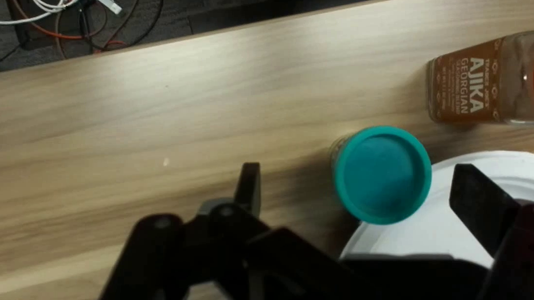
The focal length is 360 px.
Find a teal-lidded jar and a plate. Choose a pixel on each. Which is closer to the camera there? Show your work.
Teal-lidded jar: at (385, 175), depth ≈ 18.6 cm
Plate: at (527, 166), depth ≈ 22.3 cm
Compare the depths: 18.6 < 22.3
Closer: teal-lidded jar
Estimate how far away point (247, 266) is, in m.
0.10
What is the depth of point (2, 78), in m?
0.22
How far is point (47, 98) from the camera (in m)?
0.22
